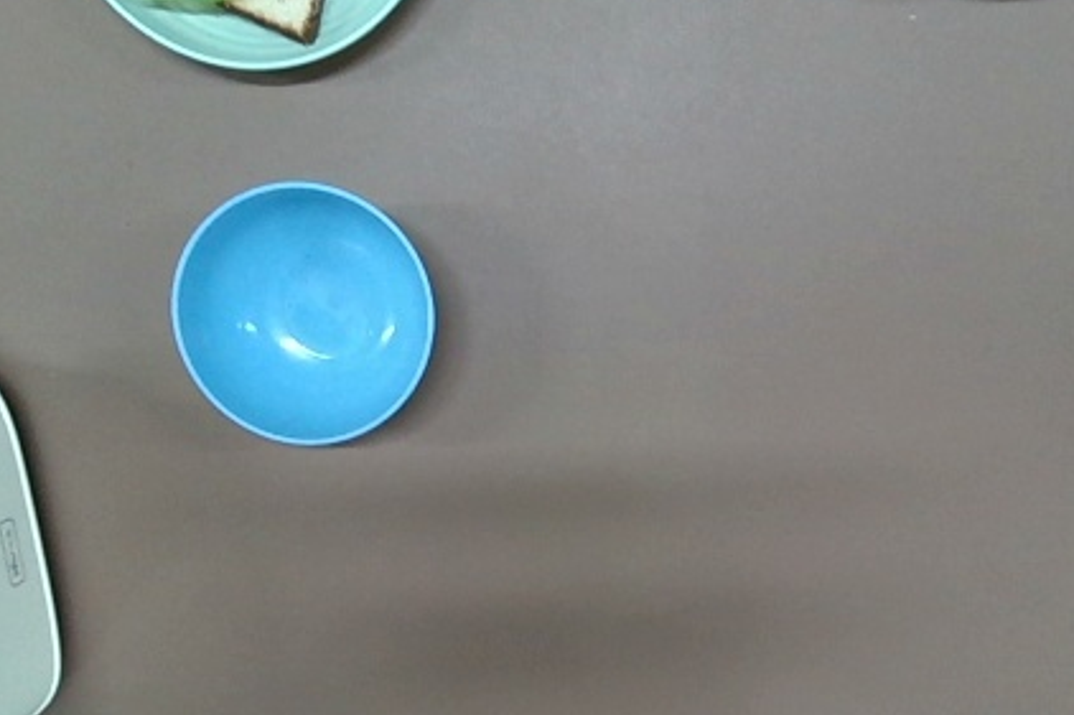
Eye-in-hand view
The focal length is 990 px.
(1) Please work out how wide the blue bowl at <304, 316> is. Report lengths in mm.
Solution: Maybe 134 millimeters.
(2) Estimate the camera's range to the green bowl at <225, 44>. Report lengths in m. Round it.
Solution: 0.51 meters.
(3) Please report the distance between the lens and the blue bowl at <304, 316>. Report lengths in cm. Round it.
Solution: Depth: 55 centimeters.
